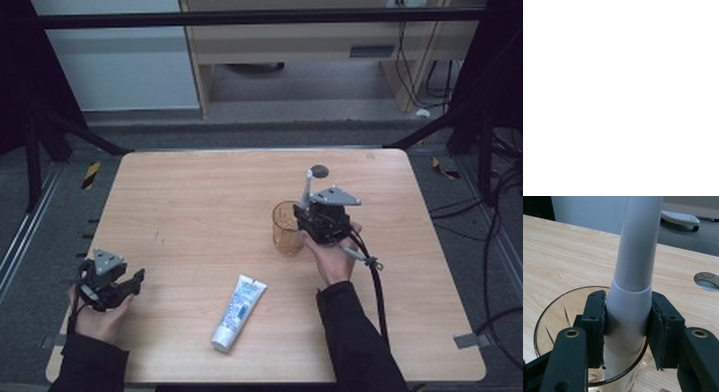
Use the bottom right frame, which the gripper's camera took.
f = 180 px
(1) In the actual world, the handle at x=638, y=249 is how far from the cup at x=555, y=307? In inches, please. Answer in a sentence.
Solution: That's roughly 3.6 in.
(2) Which lies at a shorter distance from the camera: the cup at x=555, y=307 or the spot at pixel x=638, y=225? Answer in a sentence.
Solution: The spot at pixel x=638, y=225 is closer to the camera.
(3) Which one is less deep in the scene, the handle at x=638, y=249 or the spot at pixel x=681, y=206? Tell me briefly.
Solution: The handle at x=638, y=249.
(4) I want to know how far the spot at pixel x=578, y=253 is from the camera. In inches, please. Tell me briefly.
Solution: Around 14.1 in.
(5) What's the length of the vector from the spot at pixel x=551, y=336 to the spot at pixel x=711, y=308? In inches, please. Tell me briefly.
Solution: Around 9.0 in.
(6) Please determine whether the spot at pixel x=711, y=308 is closer to the camera than the spot at pixel x=551, y=336.
Solution: no
